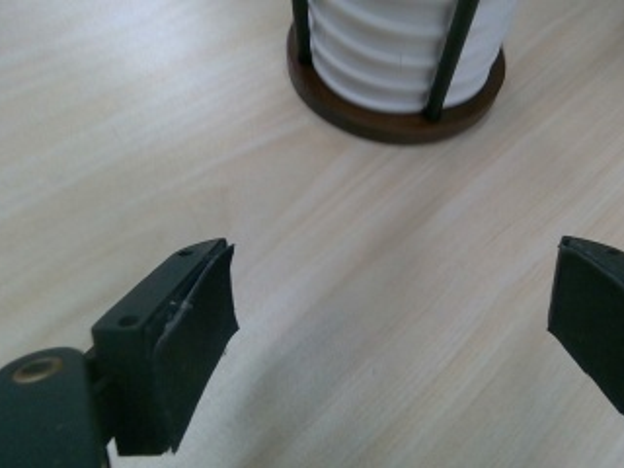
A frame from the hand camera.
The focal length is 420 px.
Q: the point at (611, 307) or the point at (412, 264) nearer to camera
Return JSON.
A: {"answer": "point at (611, 307)"}
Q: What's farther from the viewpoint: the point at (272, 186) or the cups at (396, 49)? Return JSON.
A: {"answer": "point at (272, 186)"}
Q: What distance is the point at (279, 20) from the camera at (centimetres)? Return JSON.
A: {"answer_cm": 22.7}
